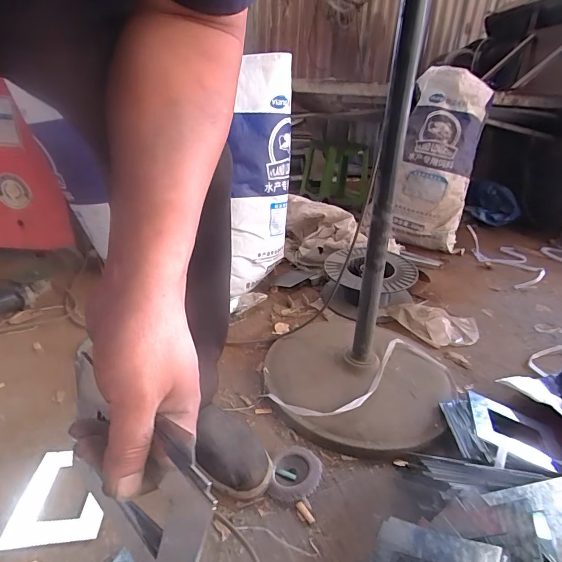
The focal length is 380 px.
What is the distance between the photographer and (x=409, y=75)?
0.570 meters

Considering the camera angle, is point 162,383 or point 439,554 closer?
point 162,383

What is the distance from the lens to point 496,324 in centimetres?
112.6

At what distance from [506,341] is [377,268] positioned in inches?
24.01

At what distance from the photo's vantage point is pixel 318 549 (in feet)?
1.684

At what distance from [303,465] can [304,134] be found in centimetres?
246.2

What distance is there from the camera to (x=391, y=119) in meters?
0.596

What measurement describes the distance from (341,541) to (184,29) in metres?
0.617

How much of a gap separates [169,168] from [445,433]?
656mm

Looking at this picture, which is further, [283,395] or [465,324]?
[465,324]

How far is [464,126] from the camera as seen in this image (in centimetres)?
142.4

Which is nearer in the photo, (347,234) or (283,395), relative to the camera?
(283,395)

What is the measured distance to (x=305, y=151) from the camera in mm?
2659

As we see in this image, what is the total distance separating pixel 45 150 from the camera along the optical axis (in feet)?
3.387

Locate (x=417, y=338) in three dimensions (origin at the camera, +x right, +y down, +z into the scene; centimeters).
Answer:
(36.2, 15.2, 100.5)

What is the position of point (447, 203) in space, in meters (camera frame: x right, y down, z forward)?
(0.684, -0.318, 1.554)

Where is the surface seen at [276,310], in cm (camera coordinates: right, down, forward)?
(-1.2, 8.6, 111.0)

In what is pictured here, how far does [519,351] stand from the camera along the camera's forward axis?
1.026m

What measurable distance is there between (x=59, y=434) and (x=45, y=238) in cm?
78.8

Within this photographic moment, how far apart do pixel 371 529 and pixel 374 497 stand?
0.053 m

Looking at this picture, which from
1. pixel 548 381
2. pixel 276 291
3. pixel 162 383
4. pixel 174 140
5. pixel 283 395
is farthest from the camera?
pixel 276 291

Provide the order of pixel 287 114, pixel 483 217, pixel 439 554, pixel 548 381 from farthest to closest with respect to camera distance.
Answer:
pixel 483 217 > pixel 287 114 > pixel 548 381 > pixel 439 554

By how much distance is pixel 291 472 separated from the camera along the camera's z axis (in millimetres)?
604
